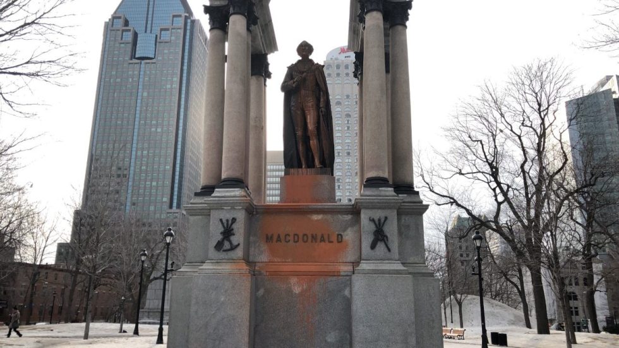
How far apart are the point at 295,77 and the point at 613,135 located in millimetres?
39850

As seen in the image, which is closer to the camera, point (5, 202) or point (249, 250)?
point (249, 250)

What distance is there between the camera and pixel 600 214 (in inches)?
1165

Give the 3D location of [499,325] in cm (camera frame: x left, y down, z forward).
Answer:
(-1881, 1506, 4544)

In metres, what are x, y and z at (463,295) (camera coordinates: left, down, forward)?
(-21.53, 17.04, 63.91)

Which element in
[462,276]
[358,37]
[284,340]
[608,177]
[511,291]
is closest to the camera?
[284,340]

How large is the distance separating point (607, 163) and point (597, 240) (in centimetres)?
1023

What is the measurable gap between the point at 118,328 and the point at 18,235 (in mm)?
11165

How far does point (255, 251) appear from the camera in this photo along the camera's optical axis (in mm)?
10906

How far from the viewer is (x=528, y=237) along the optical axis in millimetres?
23906

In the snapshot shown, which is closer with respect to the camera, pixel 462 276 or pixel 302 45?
pixel 302 45

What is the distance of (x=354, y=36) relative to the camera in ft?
50.4

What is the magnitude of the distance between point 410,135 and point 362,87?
2406 millimetres

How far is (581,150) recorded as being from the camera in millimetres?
32562

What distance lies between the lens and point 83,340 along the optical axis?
973 inches

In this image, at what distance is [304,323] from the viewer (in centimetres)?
1012

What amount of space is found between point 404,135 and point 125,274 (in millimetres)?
36004

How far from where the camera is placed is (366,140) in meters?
11.4

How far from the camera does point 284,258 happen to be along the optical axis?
35.4 ft

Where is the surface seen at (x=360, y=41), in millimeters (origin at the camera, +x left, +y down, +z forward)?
(-1647, -4254, 14664)

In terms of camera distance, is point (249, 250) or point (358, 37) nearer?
point (249, 250)

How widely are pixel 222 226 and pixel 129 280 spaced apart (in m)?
37.8

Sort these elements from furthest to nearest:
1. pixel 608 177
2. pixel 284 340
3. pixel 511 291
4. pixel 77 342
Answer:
pixel 511 291 > pixel 608 177 > pixel 77 342 > pixel 284 340
